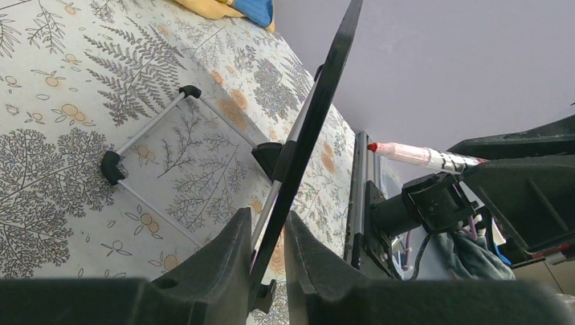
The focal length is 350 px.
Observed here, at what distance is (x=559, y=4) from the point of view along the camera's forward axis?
0.66 meters

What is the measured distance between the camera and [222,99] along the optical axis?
0.41 meters

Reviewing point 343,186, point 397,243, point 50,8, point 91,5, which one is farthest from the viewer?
point 397,243

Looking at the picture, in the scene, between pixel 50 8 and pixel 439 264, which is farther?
pixel 439 264

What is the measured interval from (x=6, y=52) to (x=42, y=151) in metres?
0.08

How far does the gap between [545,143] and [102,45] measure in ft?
1.09

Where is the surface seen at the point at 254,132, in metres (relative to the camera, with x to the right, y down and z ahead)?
(-0.042, -0.038, 0.437)

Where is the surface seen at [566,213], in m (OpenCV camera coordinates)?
(0.154, 0.028, 0.194)

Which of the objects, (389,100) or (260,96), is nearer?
(260,96)

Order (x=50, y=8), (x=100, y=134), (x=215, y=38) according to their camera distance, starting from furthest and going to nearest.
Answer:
(x=215, y=38), (x=50, y=8), (x=100, y=134)

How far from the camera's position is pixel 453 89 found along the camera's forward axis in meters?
0.77

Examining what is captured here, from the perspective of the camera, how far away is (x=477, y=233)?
0.87 m

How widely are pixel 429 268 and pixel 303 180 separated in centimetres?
42.2

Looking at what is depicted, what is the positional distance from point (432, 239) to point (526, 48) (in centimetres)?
46.0

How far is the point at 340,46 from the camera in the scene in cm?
10.7

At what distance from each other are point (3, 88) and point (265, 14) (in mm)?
497

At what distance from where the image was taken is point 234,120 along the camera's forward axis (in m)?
0.41

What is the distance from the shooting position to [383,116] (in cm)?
82.6

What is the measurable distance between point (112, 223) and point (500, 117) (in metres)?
0.82

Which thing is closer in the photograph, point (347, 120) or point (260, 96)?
point (260, 96)

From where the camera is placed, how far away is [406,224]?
0.56 metres

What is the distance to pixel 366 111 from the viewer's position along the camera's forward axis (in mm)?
827

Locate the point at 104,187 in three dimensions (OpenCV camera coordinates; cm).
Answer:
(-12.7, 1.7, 23.3)
